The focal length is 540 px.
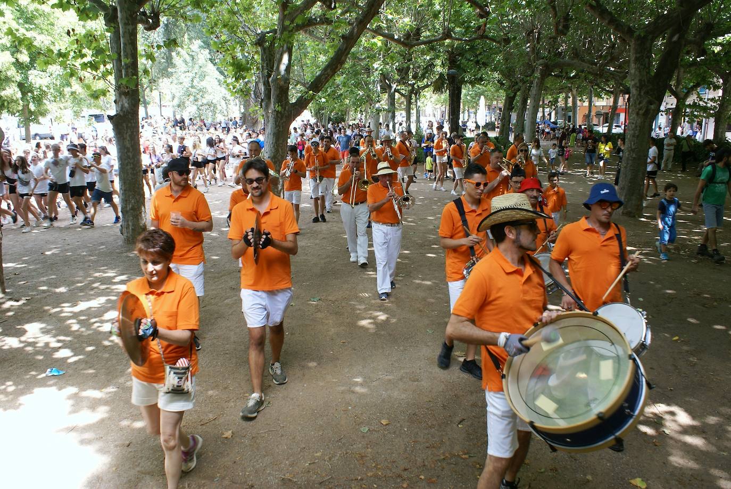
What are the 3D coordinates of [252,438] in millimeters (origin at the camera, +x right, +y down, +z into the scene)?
(-932, 1604, 4469)

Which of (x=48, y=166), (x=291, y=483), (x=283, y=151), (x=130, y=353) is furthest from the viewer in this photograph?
(x=48, y=166)

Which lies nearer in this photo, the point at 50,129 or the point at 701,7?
the point at 701,7

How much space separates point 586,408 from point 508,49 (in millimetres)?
20291

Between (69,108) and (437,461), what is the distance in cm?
5151

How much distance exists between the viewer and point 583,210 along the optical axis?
49.2ft

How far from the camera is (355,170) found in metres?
9.15

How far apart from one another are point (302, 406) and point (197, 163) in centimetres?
1553

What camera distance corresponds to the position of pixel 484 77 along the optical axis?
26953 mm

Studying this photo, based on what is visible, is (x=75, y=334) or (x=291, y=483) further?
(x=75, y=334)

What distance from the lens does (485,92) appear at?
2692 inches

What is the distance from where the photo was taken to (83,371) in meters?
5.70

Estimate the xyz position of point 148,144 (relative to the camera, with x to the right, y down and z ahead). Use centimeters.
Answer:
(-762, -350, 1897)

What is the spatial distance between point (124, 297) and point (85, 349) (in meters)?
3.92

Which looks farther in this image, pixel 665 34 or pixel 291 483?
pixel 665 34

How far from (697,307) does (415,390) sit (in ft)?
15.3

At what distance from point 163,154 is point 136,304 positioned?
16.1 m

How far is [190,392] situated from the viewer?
11.6ft

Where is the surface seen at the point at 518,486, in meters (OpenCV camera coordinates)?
(1.10, 1.73, 3.85)

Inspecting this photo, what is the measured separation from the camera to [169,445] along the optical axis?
3496 mm

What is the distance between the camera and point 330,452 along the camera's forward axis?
4.28 metres

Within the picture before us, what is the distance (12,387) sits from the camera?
5398 millimetres

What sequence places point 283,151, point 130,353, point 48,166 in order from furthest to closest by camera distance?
point 48,166 → point 283,151 → point 130,353
